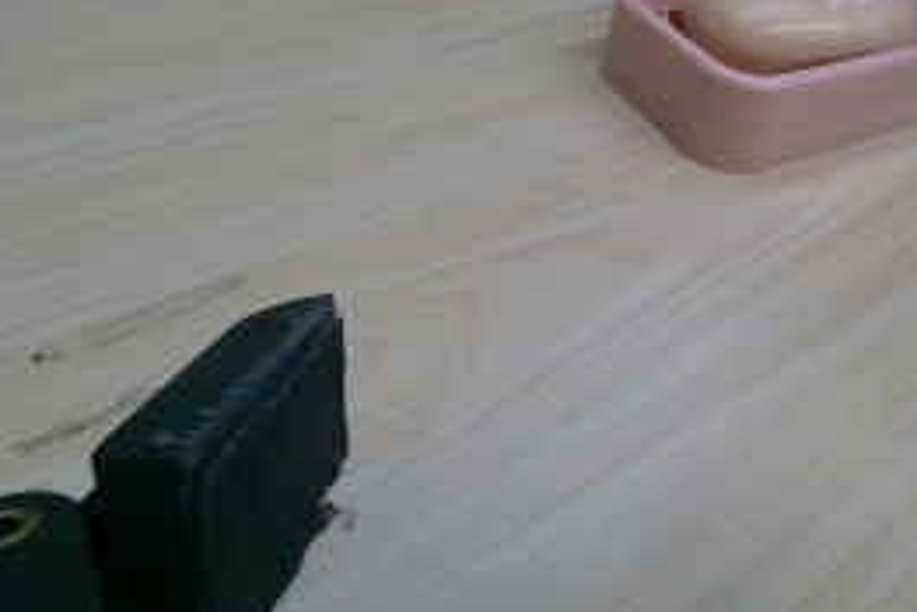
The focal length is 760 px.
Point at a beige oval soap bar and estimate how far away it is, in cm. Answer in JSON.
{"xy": [785, 19], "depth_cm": 26.3}
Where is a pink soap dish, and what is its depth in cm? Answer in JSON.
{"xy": [747, 124], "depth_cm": 25.3}
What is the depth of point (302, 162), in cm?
24.3
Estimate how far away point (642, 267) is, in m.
0.227
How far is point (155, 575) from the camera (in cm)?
6.5
